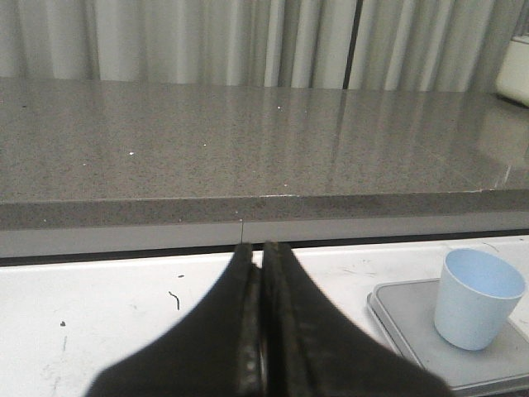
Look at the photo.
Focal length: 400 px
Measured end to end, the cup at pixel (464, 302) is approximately 10.0cm.
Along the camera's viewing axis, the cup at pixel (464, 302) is 38.9cm out.
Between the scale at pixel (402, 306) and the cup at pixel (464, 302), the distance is 9.0cm.
